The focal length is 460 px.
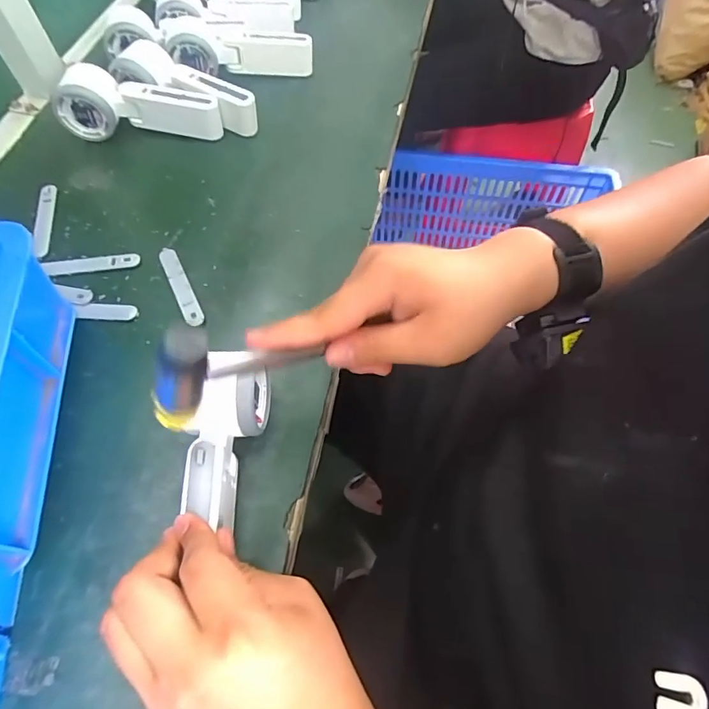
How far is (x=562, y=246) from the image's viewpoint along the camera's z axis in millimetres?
297

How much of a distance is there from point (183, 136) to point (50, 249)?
0.610ft

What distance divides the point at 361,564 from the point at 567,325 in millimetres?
864

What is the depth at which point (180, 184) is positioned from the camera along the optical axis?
1.562 feet

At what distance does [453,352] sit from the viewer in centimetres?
28.0

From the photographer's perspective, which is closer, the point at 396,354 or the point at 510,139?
the point at 396,354

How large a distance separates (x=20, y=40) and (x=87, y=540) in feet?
1.719

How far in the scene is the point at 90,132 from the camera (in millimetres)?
494

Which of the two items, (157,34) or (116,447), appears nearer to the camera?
(116,447)

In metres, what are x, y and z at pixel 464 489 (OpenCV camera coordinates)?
(0.083, 0.102, 0.348)

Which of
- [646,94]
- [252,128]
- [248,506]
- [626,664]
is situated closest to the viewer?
[626,664]

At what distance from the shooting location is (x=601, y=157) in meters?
1.610

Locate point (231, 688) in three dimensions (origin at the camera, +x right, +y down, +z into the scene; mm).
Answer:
(-52, 140, 193)

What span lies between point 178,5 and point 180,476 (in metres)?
0.554

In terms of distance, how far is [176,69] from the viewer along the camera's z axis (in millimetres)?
493

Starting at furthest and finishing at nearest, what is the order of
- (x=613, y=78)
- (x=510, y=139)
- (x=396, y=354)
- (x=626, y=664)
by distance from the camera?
(x=510, y=139)
(x=613, y=78)
(x=396, y=354)
(x=626, y=664)

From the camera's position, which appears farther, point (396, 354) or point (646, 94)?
point (646, 94)

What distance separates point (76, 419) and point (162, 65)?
0.385m

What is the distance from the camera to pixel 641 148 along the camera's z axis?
1.593m

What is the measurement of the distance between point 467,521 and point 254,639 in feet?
0.568

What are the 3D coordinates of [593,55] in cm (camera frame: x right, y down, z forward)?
(43.5, -54.6, 84.1)

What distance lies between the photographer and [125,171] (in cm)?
48.5

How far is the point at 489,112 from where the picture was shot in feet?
3.118
